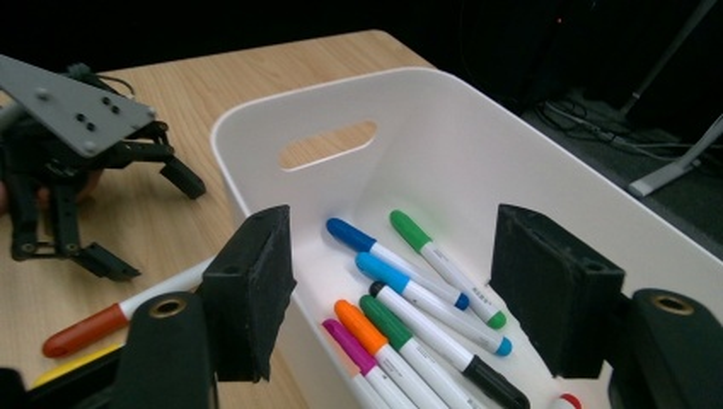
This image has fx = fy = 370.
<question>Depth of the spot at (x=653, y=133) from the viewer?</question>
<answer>about 185.3 centimetres</answer>
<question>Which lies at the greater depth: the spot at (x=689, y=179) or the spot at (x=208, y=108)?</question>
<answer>the spot at (x=689, y=179)</answer>
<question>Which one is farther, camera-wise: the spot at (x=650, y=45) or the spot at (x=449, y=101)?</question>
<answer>the spot at (x=650, y=45)</answer>
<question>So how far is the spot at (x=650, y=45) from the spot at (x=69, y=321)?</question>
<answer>about 235.0 centimetres</answer>
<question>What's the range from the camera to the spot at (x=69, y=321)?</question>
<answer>about 26.0 centimetres</answer>
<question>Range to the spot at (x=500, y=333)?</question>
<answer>about 29.1 centimetres</answer>
